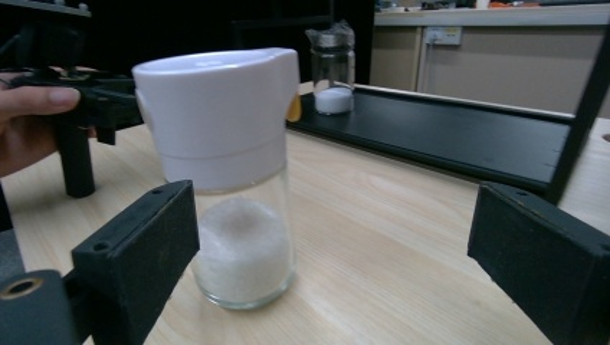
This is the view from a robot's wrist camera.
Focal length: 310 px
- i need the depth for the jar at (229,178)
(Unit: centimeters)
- That's 12.9 cm.
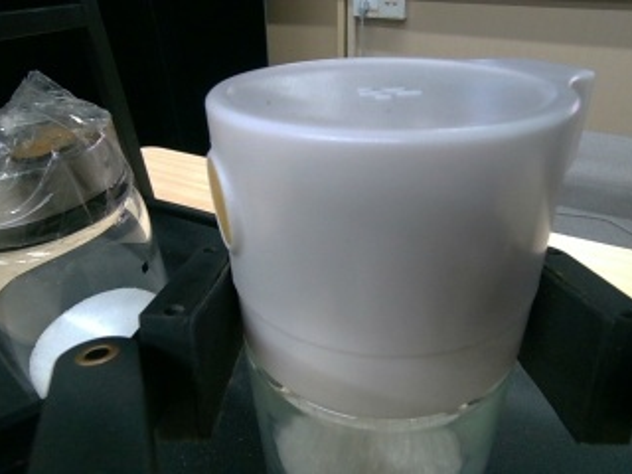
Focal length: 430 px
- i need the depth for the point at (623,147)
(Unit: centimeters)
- That's 194.7 cm.
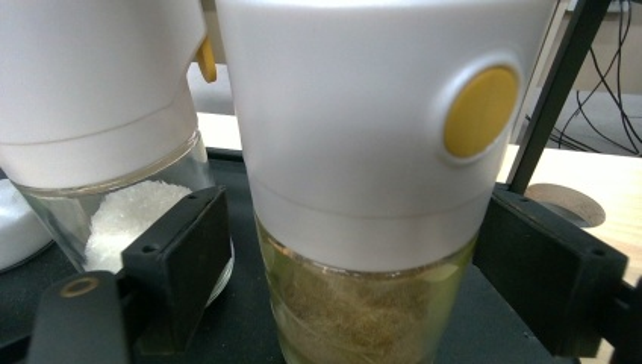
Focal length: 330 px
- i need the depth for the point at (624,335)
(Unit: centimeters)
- That's 6.0 cm.
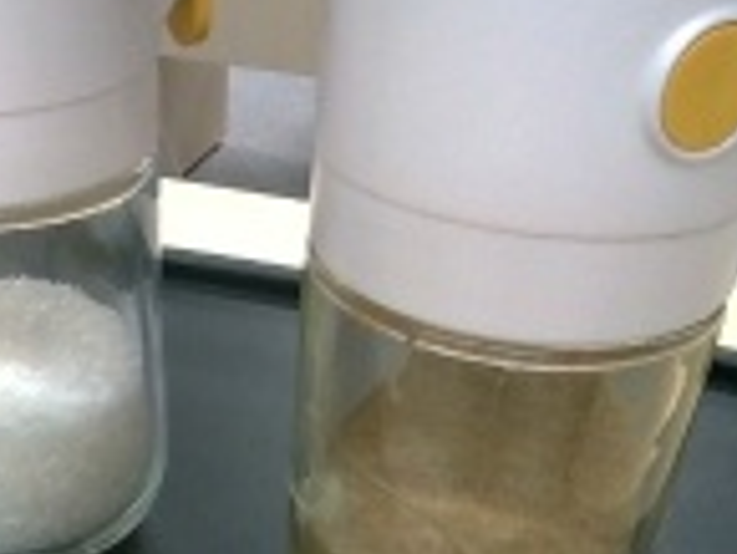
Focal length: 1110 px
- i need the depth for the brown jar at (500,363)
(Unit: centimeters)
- That's 14.4 cm.
